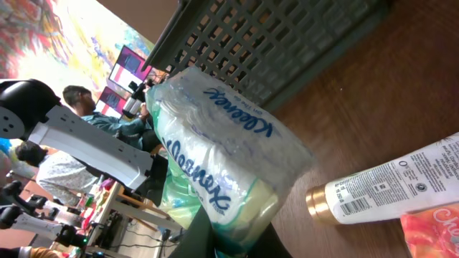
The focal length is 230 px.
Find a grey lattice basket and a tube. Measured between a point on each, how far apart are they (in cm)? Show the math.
Grey lattice basket: pixel (230, 46), depth ≈ 40.6 cm
Tube: pixel (409, 185), depth ≈ 21.5 cm
Gap in the image plane ≈ 25.6 cm
Depth gap = 40.6 - 21.5 = 19.1 cm
Total distance = sqrt(gap in the image plane^2 + depth gap^2) = sqrt(25.6^2 + 19.1^2) = 31.9 cm
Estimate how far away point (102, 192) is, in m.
1.562
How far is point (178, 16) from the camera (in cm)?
35.8
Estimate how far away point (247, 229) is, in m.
0.069
